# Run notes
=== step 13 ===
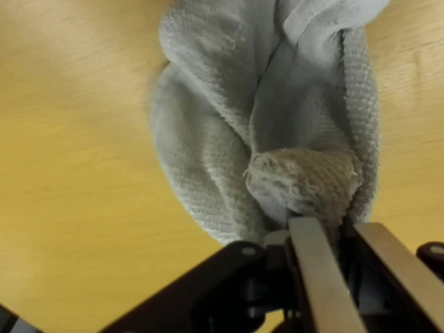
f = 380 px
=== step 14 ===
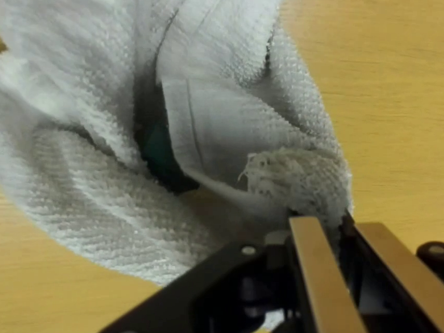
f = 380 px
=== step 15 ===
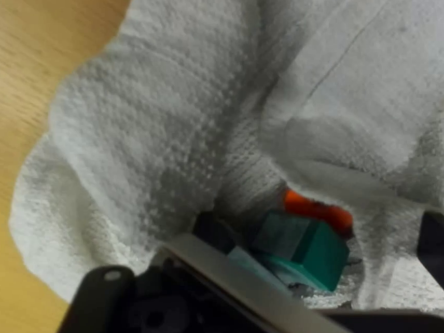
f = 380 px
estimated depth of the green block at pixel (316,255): 162mm
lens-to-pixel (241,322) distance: 84mm
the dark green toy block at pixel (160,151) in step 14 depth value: 237mm
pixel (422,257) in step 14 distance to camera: 118mm
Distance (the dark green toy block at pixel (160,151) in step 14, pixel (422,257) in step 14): 161mm
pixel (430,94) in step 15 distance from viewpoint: 146mm
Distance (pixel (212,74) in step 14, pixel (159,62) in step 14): 32mm
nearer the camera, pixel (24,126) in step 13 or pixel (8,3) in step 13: pixel (8,3) in step 13
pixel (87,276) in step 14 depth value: 332mm
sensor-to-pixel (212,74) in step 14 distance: 232mm
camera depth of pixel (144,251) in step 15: 140mm
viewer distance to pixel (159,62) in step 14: 232mm
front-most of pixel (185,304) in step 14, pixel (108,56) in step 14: pixel (185,304) in step 14
